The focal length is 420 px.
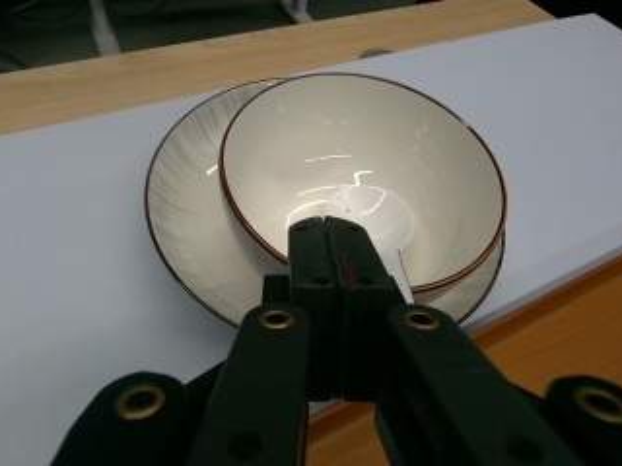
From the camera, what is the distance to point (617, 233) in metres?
0.270

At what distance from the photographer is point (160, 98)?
31.7 cm

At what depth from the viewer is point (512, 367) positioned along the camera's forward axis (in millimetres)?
204

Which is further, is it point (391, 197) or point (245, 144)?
point (391, 197)

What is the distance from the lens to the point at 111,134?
0.257 m

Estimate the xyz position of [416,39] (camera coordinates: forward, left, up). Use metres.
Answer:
(0.415, -0.102, 0.187)

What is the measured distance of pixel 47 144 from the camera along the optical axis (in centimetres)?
24.5

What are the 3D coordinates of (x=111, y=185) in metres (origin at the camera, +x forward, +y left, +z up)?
(0.235, 0.115, 0.027)

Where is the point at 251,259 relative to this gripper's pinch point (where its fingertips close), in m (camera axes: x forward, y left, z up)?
(0.048, 0.025, -0.003)

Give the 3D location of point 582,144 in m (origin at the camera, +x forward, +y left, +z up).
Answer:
(0.318, -0.196, 0.064)

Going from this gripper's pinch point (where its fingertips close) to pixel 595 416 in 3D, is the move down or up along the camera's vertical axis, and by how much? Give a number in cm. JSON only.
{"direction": "down", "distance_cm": 1.7}

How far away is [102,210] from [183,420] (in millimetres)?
197

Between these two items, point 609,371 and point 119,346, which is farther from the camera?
point 609,371

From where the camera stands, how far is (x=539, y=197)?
278mm

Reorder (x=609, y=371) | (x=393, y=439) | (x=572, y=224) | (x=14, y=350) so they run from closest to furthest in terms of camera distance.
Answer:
(x=393, y=439) < (x=14, y=350) < (x=609, y=371) < (x=572, y=224)

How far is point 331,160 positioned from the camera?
212mm

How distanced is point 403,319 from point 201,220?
16.3 centimetres

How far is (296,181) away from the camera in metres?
0.210

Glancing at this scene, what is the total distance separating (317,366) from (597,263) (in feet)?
0.776

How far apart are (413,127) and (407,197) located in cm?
3.3

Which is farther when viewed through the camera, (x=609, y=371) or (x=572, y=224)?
(x=572, y=224)

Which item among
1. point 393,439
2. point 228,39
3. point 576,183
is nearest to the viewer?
point 393,439

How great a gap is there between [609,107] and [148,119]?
13.96 inches

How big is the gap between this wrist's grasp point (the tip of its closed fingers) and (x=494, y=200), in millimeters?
95

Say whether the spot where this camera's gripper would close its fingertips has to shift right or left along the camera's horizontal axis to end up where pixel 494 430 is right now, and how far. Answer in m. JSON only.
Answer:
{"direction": "right", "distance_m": 0.020}

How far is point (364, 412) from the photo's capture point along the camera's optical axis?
0.178m

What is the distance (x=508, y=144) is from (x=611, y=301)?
0.123 m
